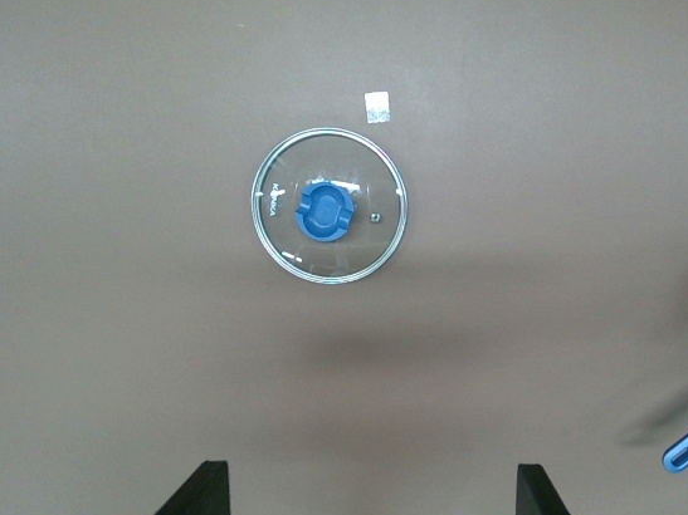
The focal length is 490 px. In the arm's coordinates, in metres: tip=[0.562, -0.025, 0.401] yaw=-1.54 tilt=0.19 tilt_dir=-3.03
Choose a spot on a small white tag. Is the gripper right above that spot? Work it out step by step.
Small white tag: at (376, 104)
Where the gripper would land: (391, 247)
Offset right in the image ~ -0.012 m
Offset up in the image ~ 0.153 m
Image right, in the arm's axes = (cos(yaw), sin(yaw)) = (cos(-1.54), sin(-1.54)) = (0.031, -1.000)
Image up, in the arm's axes = (-sin(yaw), cos(yaw)) = (1.000, 0.031)
Move = offset right * image right + offset up * image up = -0.012 * (0.031, -1.000) + 0.153 * (1.000, 0.031) = (0.153, 0.017) m
New position = tip + move = (0.562, -0.025) + (0.153, 0.017) = (0.715, -0.008) m
Length of the move = sqrt(0.153**2 + 0.017**2) = 0.154 m
Lined up (within 0.02 m)? 0.154 >= 0.02, so no
